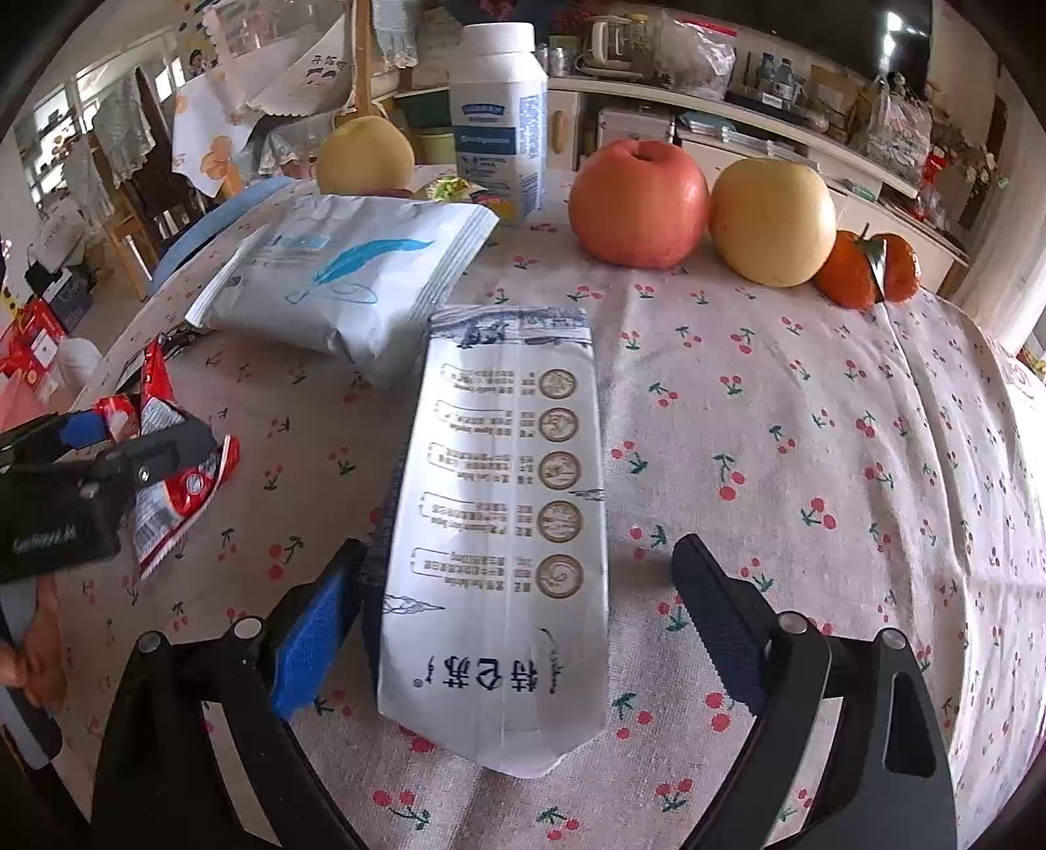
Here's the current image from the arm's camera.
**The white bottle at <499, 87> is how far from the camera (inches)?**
About 6.0 in.

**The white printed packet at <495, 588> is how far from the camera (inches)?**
About 3.4 in.

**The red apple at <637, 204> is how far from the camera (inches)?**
About 6.3 in.

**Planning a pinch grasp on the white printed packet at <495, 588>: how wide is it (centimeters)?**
About 5.1 cm.

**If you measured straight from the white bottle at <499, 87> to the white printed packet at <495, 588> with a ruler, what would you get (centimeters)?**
About 22.7 cm.

